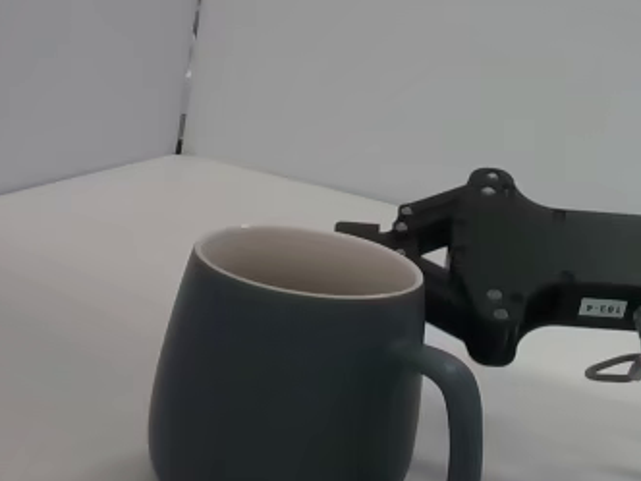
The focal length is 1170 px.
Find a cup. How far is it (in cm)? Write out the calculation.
Location: (294, 362)
Opposite edges: (155, 384), (475, 384)
Apparent size = 475 − 155 = 320 px
True size ≈ 11.0 cm
Depth = focal length × true size / apparent size = 1170 × 11.0 / 320 = 40.2 cm
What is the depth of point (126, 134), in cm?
85.6
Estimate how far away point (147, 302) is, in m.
0.595
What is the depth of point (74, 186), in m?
0.792
